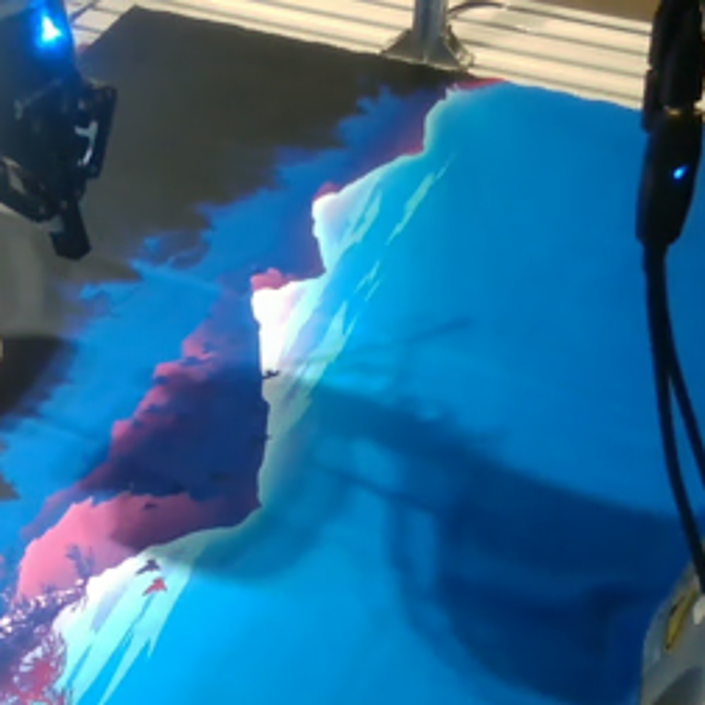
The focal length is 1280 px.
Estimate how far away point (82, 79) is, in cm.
78.2
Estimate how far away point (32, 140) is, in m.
0.761
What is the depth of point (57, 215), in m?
0.810
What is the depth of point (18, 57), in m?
0.712
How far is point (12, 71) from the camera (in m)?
0.717
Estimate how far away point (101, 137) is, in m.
0.810
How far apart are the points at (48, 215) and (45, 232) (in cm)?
1.8
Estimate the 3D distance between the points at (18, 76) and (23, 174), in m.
0.081
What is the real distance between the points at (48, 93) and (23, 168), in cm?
5.0
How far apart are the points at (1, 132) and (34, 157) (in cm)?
3.0
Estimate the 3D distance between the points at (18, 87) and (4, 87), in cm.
0.8
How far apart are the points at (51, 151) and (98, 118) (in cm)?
4.9
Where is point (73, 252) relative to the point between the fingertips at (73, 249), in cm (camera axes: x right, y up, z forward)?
0.2, -0.5, -1.5
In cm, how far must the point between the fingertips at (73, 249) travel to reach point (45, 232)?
2.7
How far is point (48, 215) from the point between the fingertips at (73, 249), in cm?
4.2
